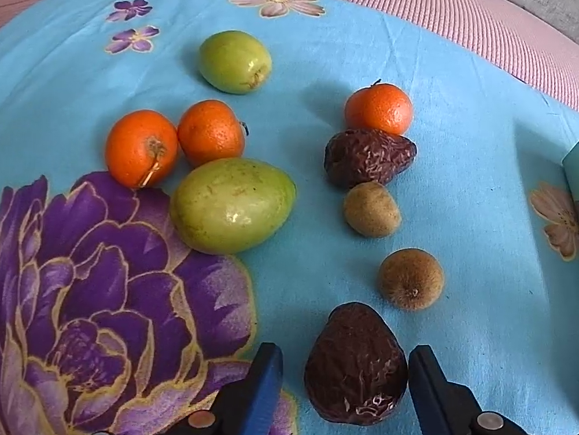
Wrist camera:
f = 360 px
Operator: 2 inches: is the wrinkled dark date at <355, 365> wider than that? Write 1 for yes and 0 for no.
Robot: 0
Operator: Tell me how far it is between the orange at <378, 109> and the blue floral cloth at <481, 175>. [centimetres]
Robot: 8.1
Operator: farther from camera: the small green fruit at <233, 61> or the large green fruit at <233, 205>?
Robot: small green fruit
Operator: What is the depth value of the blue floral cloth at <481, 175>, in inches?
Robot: 8.3
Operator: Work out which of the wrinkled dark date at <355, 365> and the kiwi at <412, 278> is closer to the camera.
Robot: wrinkled dark date
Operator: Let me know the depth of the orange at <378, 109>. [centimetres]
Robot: 17.8
